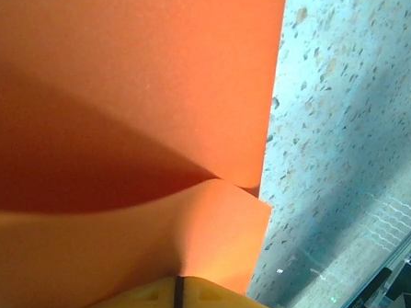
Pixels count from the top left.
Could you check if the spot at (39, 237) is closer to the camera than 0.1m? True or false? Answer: true
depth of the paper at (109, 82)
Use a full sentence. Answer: The paper at (109, 82) has a depth from the camera of 0.06m.
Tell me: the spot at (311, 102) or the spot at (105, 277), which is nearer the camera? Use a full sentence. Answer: Looking at the spot at (311, 102) and the spot at (105, 277), the camera sits closer to the spot at (105, 277).
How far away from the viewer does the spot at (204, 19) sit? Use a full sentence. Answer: The spot at (204, 19) is at a depth of 0.06m.
